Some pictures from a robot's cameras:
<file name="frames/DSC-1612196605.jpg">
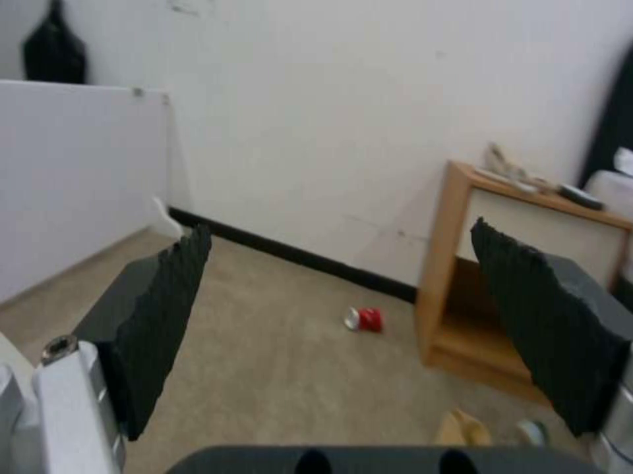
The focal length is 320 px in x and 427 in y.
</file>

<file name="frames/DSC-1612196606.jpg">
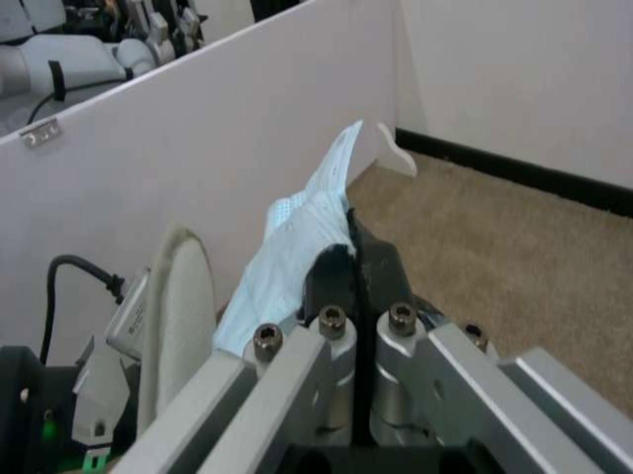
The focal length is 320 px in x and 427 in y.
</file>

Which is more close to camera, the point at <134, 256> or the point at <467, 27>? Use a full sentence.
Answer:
Of the point at <134, 256> and the point at <467, 27>, nearest the camera position is the point at <134, 256>.
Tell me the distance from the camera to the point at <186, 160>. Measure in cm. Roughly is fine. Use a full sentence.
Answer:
The z-distance from the camera to the point at <186, 160> is 60 centimetres.
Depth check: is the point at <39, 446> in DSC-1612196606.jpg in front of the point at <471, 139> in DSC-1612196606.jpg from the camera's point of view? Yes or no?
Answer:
yes
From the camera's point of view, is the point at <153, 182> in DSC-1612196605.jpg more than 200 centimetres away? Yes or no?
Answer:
no
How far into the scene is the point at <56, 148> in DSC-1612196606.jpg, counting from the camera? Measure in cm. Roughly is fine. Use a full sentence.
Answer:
The point at <56, 148> in DSC-1612196606.jpg is at a depth of 46 centimetres.
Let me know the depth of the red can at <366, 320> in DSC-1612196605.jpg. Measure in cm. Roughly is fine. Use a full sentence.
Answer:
In camera coordinates, the red can at <366, 320> in DSC-1612196605.jpg has a depth of 104 centimetres.
